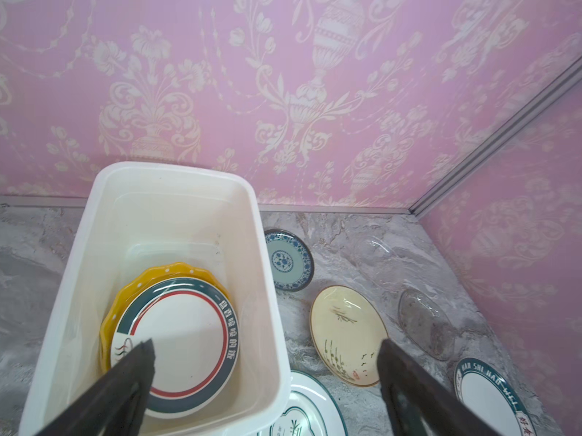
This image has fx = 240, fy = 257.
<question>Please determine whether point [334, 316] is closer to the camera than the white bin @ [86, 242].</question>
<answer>No</answer>
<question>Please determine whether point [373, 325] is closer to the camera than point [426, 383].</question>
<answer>No</answer>
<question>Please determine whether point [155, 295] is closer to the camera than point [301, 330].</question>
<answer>Yes</answer>
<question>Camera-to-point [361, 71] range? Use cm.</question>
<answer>46.8</answer>
